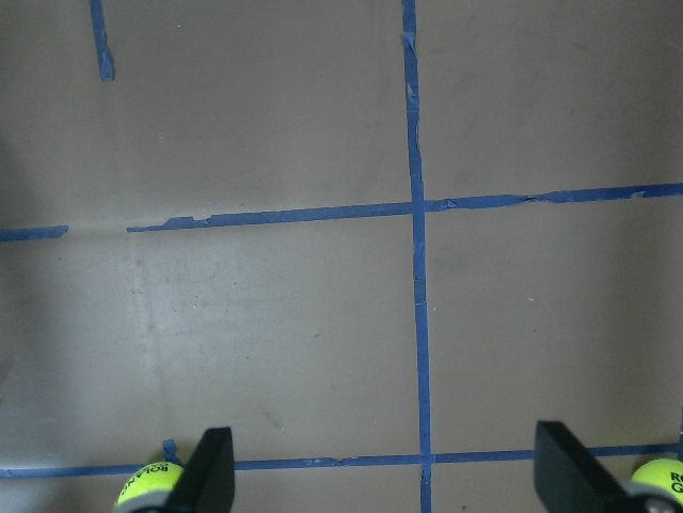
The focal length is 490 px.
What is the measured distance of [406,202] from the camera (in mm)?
409

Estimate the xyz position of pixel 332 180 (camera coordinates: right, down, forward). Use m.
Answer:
(-0.013, -0.060, 0.407)

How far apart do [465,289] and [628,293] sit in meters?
0.138

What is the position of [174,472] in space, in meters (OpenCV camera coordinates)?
(-0.159, 0.201, 0.451)

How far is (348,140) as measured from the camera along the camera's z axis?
0.399 m

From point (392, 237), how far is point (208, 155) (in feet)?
0.547

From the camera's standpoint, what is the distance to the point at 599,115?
38.7 centimetres

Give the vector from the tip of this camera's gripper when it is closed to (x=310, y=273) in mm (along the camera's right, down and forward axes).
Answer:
(-44, -43, 267)

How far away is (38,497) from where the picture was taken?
0.494 m

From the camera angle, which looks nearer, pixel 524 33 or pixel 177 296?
pixel 524 33

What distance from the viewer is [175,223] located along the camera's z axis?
0.421m

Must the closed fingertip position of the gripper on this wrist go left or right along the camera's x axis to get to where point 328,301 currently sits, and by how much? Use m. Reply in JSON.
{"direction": "left", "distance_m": 0.028}

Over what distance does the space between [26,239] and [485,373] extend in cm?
42.2

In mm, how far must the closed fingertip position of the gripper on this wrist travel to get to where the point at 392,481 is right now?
353

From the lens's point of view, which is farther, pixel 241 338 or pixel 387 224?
pixel 241 338

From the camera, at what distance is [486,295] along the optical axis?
0.425 meters

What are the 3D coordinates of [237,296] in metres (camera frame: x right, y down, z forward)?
(-0.097, 0.038, 0.434)

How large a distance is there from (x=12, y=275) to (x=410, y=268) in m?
0.353

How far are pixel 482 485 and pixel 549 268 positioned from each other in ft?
0.720

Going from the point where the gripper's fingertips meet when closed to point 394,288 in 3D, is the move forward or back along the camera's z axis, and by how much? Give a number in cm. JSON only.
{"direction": "forward", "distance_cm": 26.7}

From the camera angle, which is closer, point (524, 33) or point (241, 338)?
point (524, 33)

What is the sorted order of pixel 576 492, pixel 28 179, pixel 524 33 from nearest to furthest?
pixel 576 492, pixel 524 33, pixel 28 179

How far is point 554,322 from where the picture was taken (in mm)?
429

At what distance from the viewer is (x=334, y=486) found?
18.78 inches

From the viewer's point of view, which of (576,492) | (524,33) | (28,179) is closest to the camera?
(576,492)

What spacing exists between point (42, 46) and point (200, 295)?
0.236 metres

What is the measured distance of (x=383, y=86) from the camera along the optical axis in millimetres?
388
